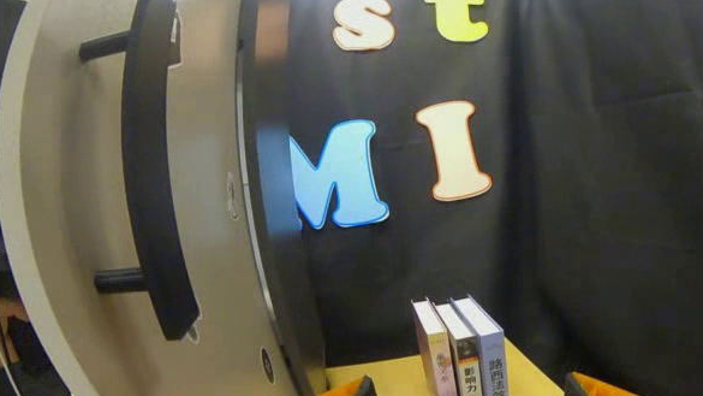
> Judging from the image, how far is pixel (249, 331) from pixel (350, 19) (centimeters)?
102.0 cm
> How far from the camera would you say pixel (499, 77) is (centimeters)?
100.0 cm
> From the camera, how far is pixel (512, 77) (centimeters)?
99.6 cm
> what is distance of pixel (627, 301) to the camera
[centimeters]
65.8 cm
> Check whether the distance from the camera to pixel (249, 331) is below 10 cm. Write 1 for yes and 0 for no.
0
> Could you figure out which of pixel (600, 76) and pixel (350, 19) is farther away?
Pixel (350, 19)
